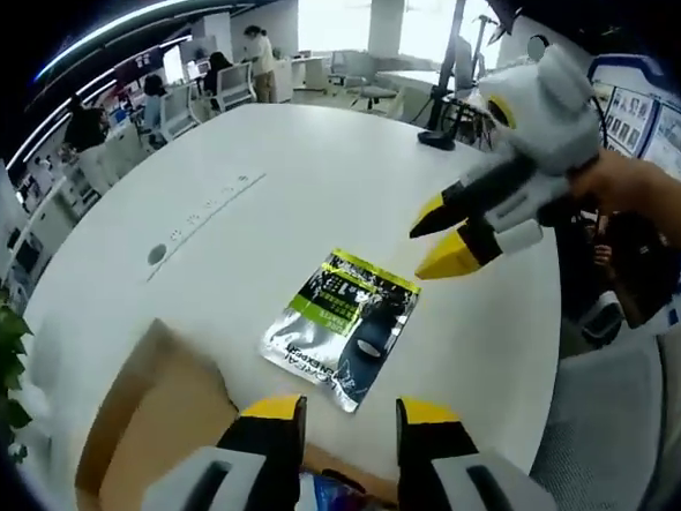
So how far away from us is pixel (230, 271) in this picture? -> It's 29.3 centimetres away.
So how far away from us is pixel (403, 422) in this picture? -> It's 7.8 centimetres away.
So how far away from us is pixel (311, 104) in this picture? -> It's 306.5 centimetres away.
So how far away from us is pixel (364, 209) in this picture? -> It's 36.6 centimetres away.
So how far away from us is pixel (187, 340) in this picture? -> It's 23.1 centimetres away.
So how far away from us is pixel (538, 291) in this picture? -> It's 27.4 centimetres away.
